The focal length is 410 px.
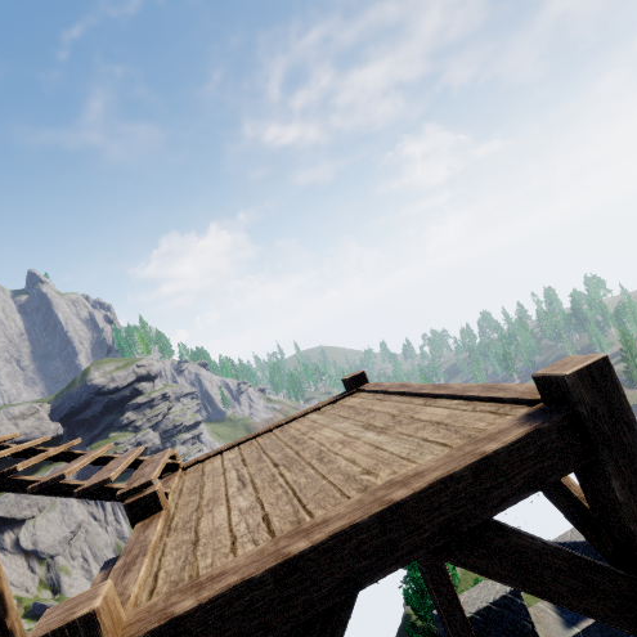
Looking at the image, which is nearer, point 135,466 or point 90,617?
point 90,617

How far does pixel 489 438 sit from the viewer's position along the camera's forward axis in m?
2.47

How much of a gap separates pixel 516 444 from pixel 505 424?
0.25 metres

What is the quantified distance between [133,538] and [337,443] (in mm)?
1874

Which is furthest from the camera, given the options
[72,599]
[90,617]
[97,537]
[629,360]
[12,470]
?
[629,360]

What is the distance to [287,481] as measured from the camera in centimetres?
327

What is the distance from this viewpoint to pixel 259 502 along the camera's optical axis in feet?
9.93

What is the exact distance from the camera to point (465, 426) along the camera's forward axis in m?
3.01

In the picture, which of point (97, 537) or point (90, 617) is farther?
point (97, 537)

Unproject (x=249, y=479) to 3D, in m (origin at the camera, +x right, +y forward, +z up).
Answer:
(-0.66, 3.72, -1.52)

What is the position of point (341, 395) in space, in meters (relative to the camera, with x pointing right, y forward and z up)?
(0.31, 6.04, -1.17)

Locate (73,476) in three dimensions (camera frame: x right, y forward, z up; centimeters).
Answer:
(-4437, 6978, -2914)

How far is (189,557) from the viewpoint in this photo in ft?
8.06

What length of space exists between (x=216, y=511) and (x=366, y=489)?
135cm

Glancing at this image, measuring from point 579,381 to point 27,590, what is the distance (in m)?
80.4

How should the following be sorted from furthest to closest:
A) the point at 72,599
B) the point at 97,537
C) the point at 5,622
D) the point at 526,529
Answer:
the point at 97,537, the point at 526,529, the point at 5,622, the point at 72,599

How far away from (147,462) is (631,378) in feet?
328

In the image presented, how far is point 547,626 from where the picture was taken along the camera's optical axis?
7690 millimetres

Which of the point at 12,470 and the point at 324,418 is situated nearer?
the point at 12,470

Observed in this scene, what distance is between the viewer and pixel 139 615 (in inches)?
73.7

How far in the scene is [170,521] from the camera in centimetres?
338

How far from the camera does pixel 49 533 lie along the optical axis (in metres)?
62.0

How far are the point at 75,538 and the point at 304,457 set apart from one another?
3189 inches
